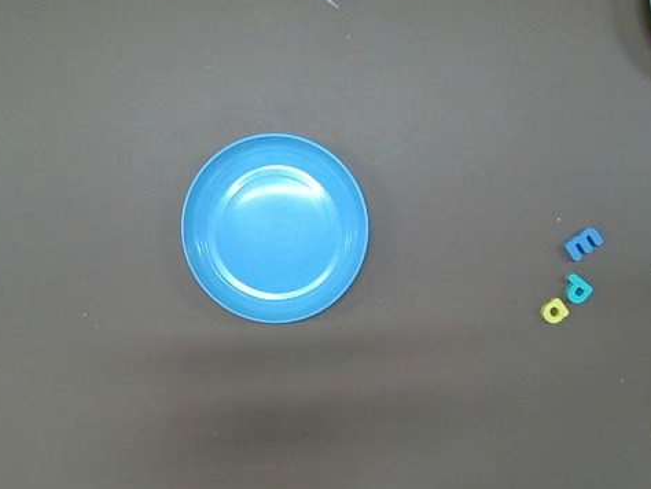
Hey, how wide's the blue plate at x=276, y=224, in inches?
7.7 inches

